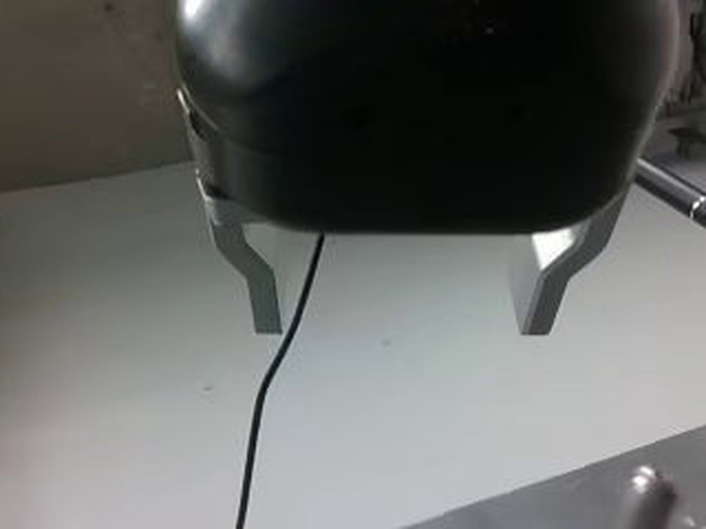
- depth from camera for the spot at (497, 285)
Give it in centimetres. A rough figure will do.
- 162 centimetres
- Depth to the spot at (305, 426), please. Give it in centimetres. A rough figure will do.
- 126 centimetres
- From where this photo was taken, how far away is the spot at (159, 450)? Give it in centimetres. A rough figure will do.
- 123 centimetres
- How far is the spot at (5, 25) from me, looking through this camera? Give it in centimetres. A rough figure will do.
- 183 centimetres
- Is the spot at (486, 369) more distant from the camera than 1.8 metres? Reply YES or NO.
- NO
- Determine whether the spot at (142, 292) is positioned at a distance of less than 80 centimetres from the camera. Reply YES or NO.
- NO
